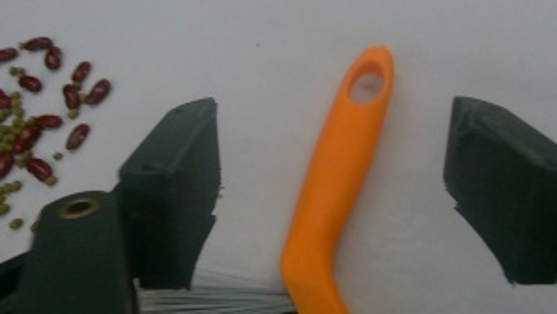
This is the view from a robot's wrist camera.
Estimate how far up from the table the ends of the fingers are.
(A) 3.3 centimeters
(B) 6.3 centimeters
(B)
